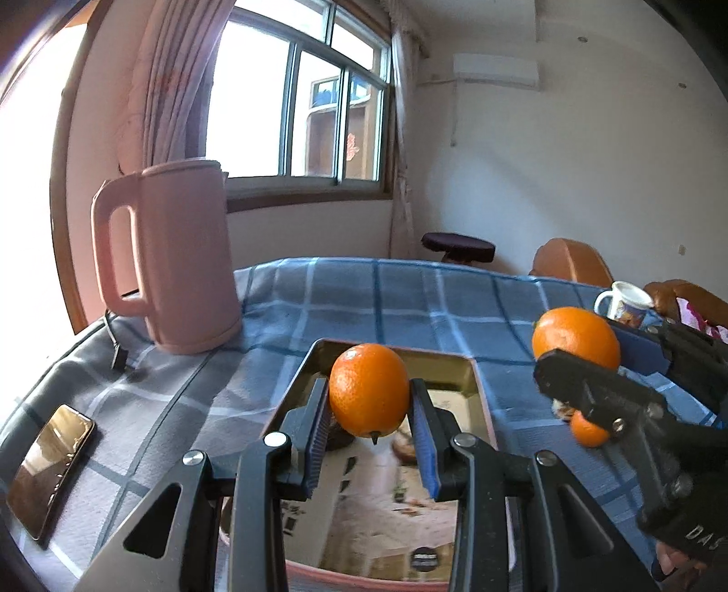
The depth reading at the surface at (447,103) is 203 cm.
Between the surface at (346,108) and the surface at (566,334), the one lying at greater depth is the surface at (346,108).
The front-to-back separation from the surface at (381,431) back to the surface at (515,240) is 216 cm.
